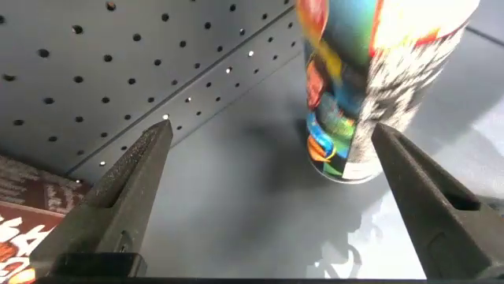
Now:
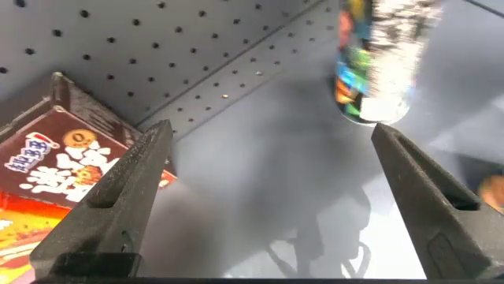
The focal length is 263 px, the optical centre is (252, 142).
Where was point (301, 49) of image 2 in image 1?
[263, 68]
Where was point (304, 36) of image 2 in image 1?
[266, 55]
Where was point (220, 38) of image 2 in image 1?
[166, 64]
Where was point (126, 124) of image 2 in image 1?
[50, 176]
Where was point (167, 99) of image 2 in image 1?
[105, 138]
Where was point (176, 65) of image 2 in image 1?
[112, 100]
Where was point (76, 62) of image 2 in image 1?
out of view
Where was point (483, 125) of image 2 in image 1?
[466, 151]
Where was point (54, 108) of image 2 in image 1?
out of view
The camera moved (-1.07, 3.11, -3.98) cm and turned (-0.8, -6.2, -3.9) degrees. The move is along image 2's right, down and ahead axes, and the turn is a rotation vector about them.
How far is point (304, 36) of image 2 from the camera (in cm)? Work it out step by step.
Match in image 1: (266, 55)
Lens distortion: small
Without the rotation = (266, 55) rotated by (0.8, 6.2, 3.9) degrees = (301, 52)
Shift in y = 52 - 36 = 16 px
Pixels from centre = 52 - 142 = -90 px
Depth = (focal length * move down - pixels from centre * move ahead) / shift = (263 * 3.11 - (-90) * (-3.98)) / 16 = (817.93 - 358.2) / 16 = 459.73 / 16 = 28.7 cm
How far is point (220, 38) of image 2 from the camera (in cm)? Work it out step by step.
Match in image 1: (166, 64)
Lens distortion: small
Without the rotation = (166, 64) rotated by (0.8, 6.2, 3.9) degrees = (202, 58)
Shift in y = 58 - 38 = 20 px
Pixels from centre = 58 - 142 = -84 px
Depth = (focal length * move down - pixels from centre * move ahead) / shift = (263 * 3.11 - (-84) * (-3.98)) / 20 = (817.93 - 334.32) / 20 = 483.61 / 20 = 24.2 cm
